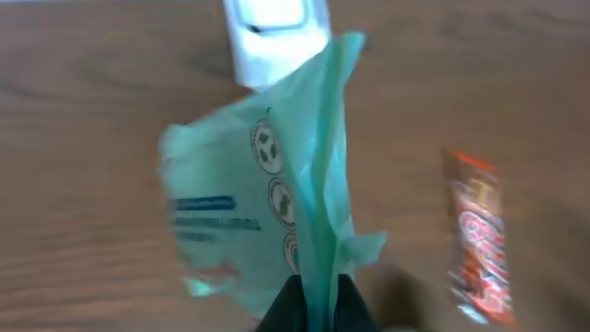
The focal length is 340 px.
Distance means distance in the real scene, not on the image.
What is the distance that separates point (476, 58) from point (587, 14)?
0.257m

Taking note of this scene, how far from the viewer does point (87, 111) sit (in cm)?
34.8

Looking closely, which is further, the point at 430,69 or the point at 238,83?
the point at 430,69

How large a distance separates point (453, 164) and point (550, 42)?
0.937ft

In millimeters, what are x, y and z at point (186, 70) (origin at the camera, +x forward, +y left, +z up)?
(381, 117, 104)

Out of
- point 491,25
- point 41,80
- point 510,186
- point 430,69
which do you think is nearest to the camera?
point 41,80

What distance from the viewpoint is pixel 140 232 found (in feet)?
1.040

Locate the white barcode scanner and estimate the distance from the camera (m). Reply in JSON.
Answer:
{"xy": [274, 26], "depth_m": 0.338}

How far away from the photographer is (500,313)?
336 millimetres

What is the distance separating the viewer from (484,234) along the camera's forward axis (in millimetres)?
361

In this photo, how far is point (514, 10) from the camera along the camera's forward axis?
19.77 inches

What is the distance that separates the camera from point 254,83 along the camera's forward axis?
36.1 cm

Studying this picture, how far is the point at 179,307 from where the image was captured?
30.0 cm

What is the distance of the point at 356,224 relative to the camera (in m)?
0.349

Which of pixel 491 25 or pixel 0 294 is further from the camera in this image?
pixel 491 25

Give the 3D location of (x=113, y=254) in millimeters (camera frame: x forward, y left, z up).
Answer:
(308, 159, -78)

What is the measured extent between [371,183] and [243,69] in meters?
0.177

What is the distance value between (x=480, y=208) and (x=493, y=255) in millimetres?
52
